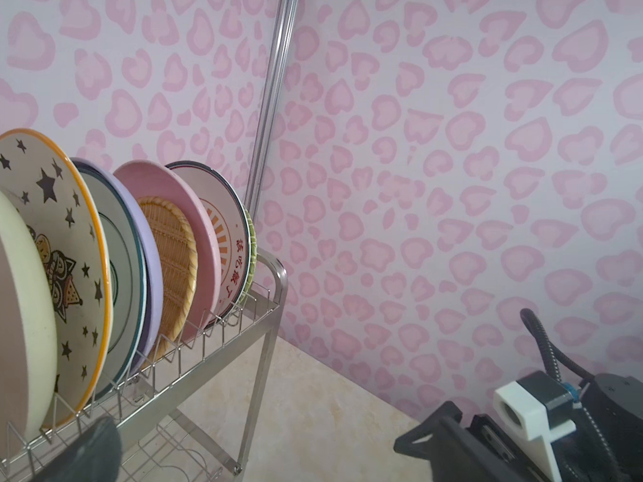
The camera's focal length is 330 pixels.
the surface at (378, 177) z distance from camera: 822 mm
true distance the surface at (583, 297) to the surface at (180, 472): 822 mm
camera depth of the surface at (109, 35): 459 mm
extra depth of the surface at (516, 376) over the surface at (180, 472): 272 mm
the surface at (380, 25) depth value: 754 mm
